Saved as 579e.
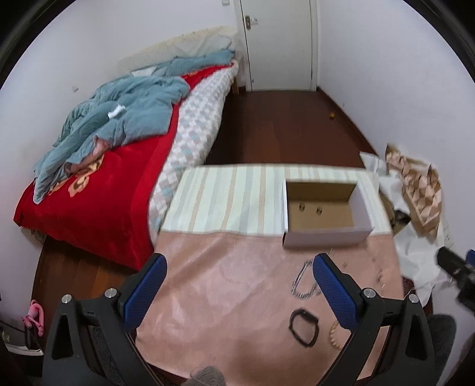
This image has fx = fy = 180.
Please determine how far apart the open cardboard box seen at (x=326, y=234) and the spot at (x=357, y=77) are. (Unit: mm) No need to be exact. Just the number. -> 1529
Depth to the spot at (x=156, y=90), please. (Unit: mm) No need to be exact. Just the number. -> 766
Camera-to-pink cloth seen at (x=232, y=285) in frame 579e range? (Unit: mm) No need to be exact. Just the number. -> 324
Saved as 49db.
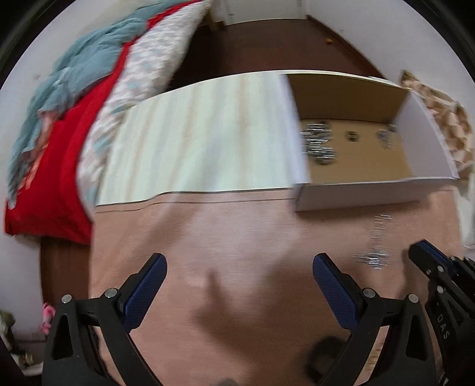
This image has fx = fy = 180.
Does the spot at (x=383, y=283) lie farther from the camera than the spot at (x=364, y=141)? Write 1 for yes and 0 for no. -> 0
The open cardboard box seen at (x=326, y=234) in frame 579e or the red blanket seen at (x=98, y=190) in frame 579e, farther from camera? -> red blanket
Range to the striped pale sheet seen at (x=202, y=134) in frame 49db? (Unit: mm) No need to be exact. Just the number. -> 224
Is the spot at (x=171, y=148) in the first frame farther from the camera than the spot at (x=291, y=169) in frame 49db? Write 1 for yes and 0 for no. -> 1
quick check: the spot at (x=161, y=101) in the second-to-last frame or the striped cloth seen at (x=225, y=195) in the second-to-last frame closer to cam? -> striped cloth seen at (x=225, y=195) in the second-to-last frame
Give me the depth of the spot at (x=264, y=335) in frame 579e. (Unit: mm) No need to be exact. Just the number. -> 258
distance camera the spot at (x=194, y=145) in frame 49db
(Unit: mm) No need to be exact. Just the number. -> 221
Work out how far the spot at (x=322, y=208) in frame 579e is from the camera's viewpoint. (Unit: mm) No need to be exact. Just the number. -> 402
